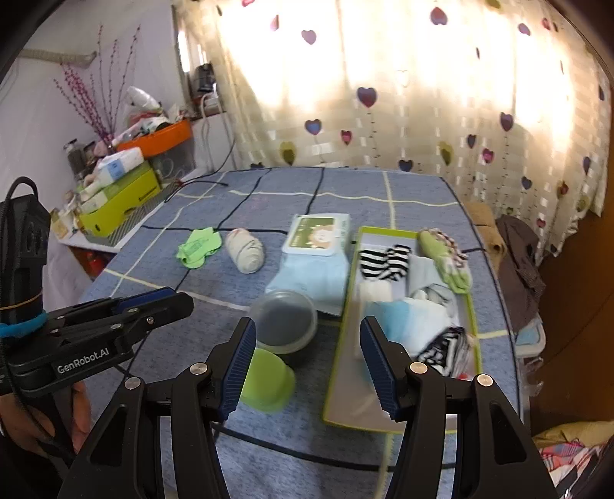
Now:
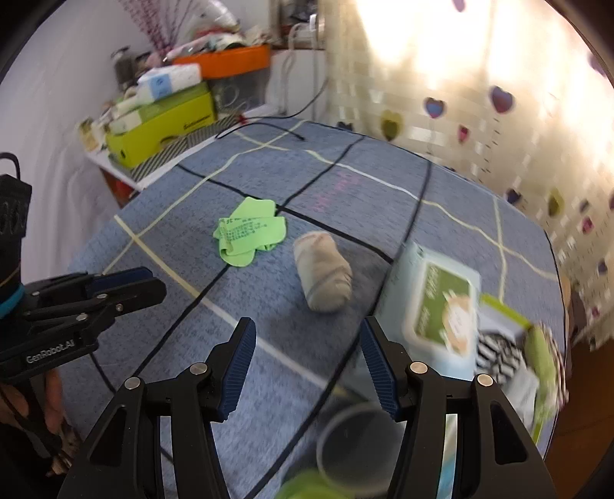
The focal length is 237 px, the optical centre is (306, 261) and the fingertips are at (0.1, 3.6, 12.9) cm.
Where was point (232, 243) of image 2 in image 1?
[190, 257]
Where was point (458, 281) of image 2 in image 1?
[324, 219]
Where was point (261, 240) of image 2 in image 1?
[207, 248]
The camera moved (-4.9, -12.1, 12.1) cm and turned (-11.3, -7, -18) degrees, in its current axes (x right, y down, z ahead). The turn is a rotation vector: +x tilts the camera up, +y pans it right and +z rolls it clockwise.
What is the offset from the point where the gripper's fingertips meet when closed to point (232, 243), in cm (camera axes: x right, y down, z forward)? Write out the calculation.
Same point in image 1: (190, 257)
Lens distortion: too large to triangulate
Depth by eye ≈ 26.9 cm
Right of the camera ≈ -8.7 cm
Down from the camera ≈ -2.0 cm
Offset = (right, down, depth) − fingertips = (-8.7, -2.0, 26.9) − (0.1, 3.6, 12.9) = (-8.8, -5.6, 14.0) cm
If I closed now, would that point be between the fingertips? no
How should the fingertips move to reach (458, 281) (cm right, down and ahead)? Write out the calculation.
Same point in image 1: (324, 219)
Lens distortion: significant, but it mostly cancels in the depth
Corrected for the turn = (324, 219) rotated by (11.3, 7, 18) degrees = (376, 181)
Parallax in y = 181 − 281 = -100 px
Pixels from centre = 181 − 261 = -80 px
Depth = (focal length × move down − pixels from centre × move ahead) ÷ parallax = (237 × (-12.1) − (-80) × 12.1) ÷ (-100) = (-2867.7 − (-968)) ÷ (-100) = -1899.7 ÷ (-100) = 19.0 cm
Right of the camera ≈ 14.4 cm
Down from the camera ≈ 1.9 cm
Offset = (right, down, depth) − fingertips = (14.4, 1.9, 19.0) − (0.1, 3.6, 12.9) = (14.3, -1.7, 6.1) cm
If I closed now, would that point be between the fingertips? no
